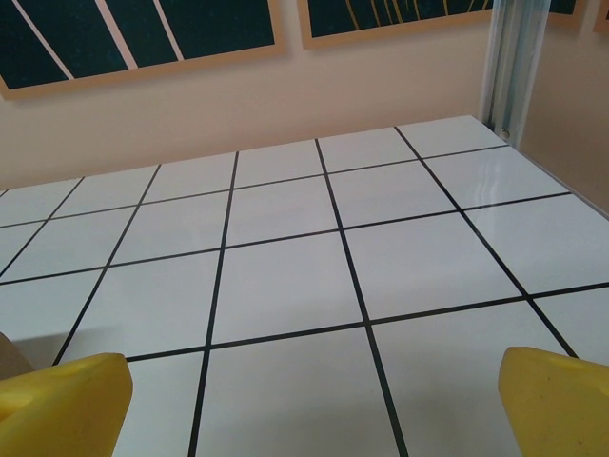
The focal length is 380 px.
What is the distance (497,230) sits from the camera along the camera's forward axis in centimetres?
28.3

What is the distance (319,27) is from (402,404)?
39.3cm

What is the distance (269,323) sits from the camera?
0.792ft

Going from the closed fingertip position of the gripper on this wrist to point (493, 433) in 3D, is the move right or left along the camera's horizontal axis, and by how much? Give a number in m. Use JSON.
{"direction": "right", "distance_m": 0.084}

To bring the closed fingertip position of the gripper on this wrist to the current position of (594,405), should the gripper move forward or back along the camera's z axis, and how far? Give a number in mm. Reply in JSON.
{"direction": "back", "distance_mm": 30}

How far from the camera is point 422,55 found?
1.461ft

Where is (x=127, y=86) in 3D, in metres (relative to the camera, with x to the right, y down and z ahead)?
(-0.206, -0.170, 0.434)

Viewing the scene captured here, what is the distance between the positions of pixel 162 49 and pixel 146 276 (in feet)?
0.884

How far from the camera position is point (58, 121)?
1.470 ft

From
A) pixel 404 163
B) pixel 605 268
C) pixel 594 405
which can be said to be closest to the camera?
pixel 594 405

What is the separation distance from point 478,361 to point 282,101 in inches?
14.43

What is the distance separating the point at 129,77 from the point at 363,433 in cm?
43.6

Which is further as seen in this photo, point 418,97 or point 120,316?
point 418,97

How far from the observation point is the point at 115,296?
28.3 cm

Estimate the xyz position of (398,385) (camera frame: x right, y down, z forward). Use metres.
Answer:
(0.049, 0.080, 0.195)

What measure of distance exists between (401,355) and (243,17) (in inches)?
15.00

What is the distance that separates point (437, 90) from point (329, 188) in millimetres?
220

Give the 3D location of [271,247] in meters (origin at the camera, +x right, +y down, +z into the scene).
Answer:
(-0.026, 0.012, 0.305)

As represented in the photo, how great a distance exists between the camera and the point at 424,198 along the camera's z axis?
33.1 cm

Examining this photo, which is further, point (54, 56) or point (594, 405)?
point (54, 56)

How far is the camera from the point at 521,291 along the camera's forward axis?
23.3 cm

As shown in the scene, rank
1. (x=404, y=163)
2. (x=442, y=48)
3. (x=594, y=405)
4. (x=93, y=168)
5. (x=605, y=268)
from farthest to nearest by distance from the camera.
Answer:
(x=93, y=168) → (x=442, y=48) → (x=404, y=163) → (x=605, y=268) → (x=594, y=405)

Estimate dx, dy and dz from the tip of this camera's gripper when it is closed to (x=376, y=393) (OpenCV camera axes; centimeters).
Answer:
(3.5, 4.9, 10.0)

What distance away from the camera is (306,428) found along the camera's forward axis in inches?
7.23

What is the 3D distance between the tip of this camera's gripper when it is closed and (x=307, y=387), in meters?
0.119

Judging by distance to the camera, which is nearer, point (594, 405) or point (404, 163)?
point (594, 405)

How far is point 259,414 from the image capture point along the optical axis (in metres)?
0.193
